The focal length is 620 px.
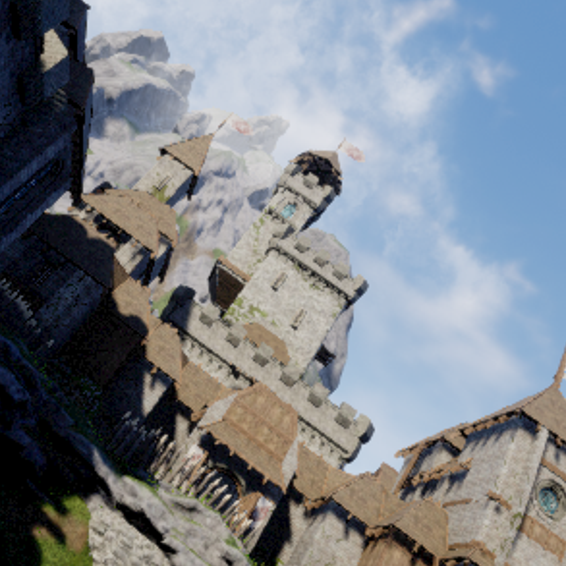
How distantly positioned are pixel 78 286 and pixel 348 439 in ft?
104

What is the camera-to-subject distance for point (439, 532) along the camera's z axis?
38183 mm

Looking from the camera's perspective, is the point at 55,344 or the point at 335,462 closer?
the point at 55,344

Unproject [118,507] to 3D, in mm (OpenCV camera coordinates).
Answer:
(-7248, 9472, 28150)

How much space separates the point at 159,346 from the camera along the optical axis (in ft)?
132

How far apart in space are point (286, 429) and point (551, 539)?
1545cm

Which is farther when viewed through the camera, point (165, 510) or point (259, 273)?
point (259, 273)

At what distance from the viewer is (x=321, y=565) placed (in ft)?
125

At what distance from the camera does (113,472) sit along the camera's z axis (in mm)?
28151

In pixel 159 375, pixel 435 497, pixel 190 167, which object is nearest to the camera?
pixel 159 375

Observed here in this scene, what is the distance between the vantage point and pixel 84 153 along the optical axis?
27631 mm

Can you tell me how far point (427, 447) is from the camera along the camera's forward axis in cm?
4733

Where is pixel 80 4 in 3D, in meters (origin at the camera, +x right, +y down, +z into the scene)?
(-9.69, -13.29, 27.37)

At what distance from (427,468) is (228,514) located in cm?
1840

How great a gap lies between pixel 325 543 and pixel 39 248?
23622mm

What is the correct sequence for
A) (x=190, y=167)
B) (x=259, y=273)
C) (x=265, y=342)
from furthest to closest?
(x=259, y=273)
(x=265, y=342)
(x=190, y=167)

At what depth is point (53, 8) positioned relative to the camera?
16496mm

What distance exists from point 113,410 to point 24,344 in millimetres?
12123

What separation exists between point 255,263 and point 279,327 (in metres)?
8.74

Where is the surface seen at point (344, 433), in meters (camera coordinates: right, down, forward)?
(5.20, 12.69, 56.99)

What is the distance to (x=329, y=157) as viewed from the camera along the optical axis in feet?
256

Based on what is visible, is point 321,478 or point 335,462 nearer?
point 321,478

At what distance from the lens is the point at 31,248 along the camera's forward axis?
1316 inches
